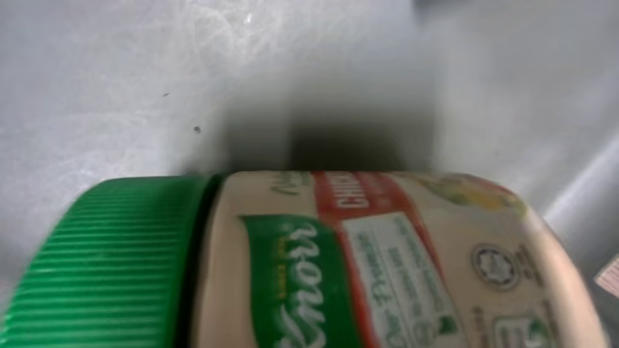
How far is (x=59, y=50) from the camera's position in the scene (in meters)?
0.084
